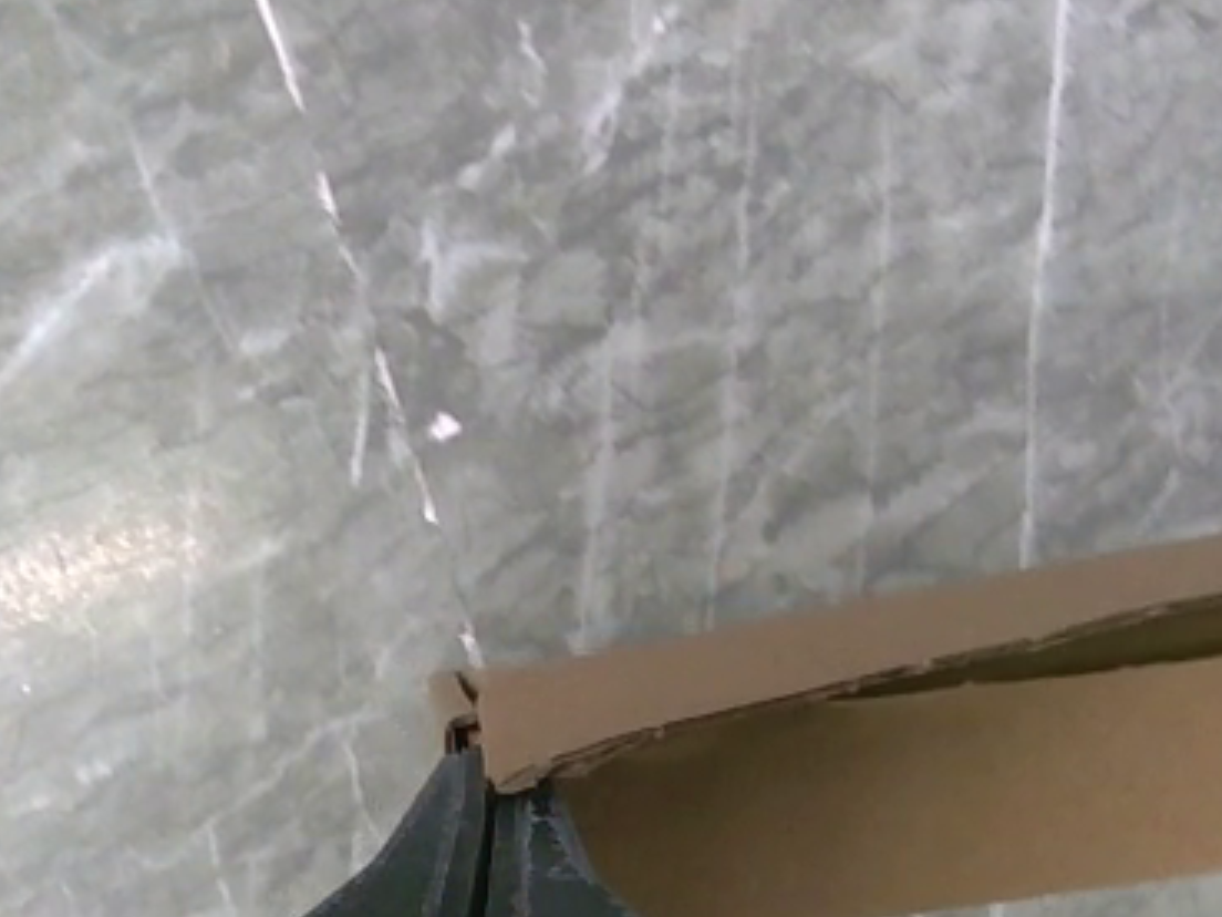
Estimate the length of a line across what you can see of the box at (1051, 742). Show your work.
True span ~ 4.7 cm
Opposite edges: (1027, 574), (1072, 887)
Span in pixels = sqrt((1072 - 1027)**2 + (887 - 574)**2) = 316 px
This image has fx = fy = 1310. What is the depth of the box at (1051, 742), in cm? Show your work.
Depth = focal length * true span / span in pixels = 1310 * 4.7 / 316 = 19.5 cm
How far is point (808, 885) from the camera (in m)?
0.177
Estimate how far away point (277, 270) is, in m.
0.282
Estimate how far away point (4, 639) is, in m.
0.273
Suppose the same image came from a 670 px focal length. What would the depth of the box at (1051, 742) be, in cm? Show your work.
Depth = focal length * true span / span in pixels = 670 * 4.7 / 316 = 10.0 cm
